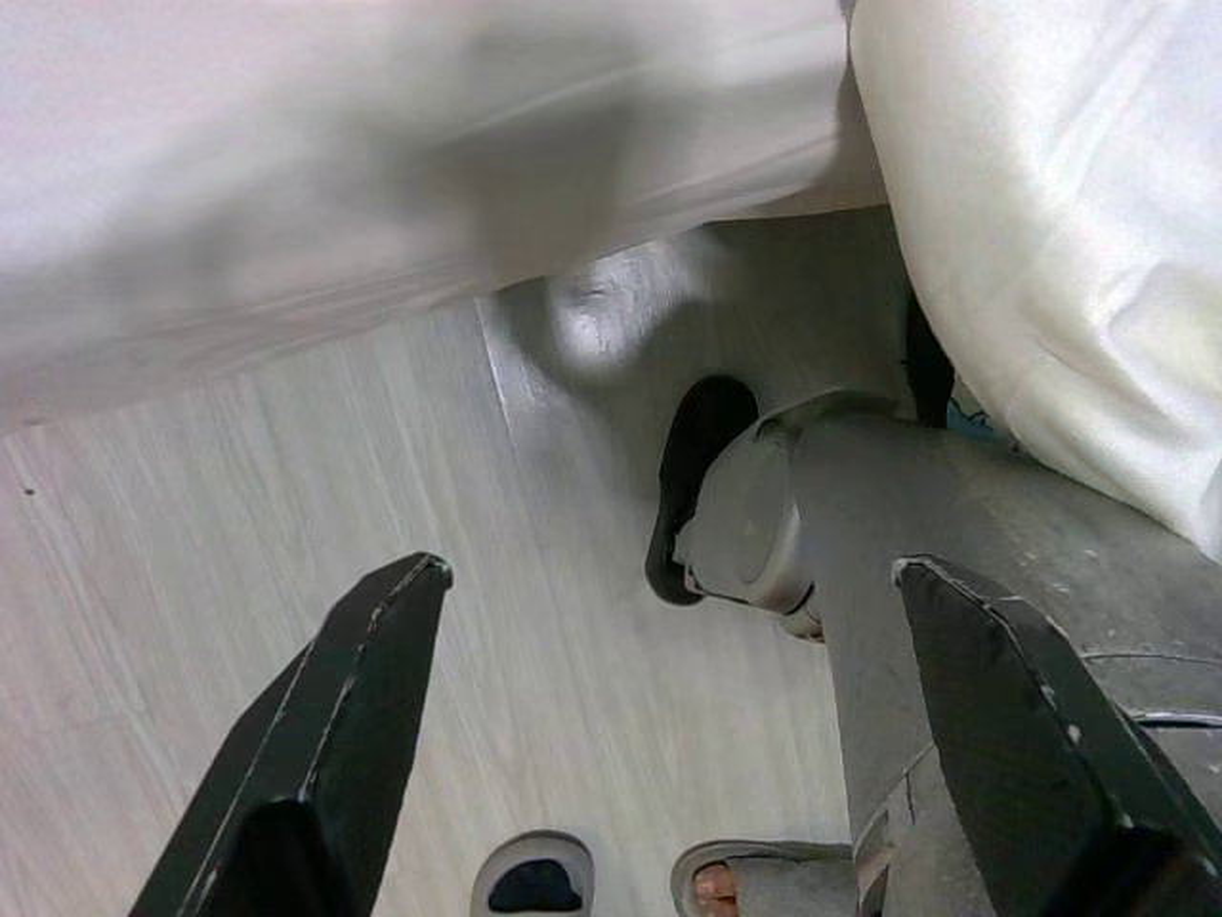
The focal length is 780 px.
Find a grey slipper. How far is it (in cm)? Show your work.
Location: (541, 870)
Edge pixels: (478, 874), (592, 874)
Size in the image = 592 - 478 = 114 px
Actual size ~ 10.5 cm
Distance from the camera = focal length * actual size / size in the image = 780 * 10.5 / 114 = 71.8 cm
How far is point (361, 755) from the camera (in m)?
0.077
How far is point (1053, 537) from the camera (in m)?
0.159
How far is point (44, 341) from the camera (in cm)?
19.0
